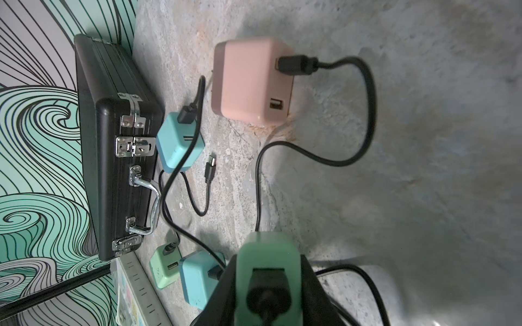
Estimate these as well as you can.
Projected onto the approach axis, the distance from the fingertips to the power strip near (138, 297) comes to 12.8 centimetres.
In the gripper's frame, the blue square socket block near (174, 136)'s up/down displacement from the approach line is 3.2 centimetres up.
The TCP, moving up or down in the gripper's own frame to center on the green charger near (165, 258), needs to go 12.1 centimetres down.
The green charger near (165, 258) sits 20.0 centimetres from the gripper's fingertips.
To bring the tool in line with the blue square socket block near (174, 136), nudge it left.
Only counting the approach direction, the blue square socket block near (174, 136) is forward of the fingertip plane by 9.5 centimetres.
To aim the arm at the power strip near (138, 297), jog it 23.0 centimetres to the left and 26.3 centimetres down.
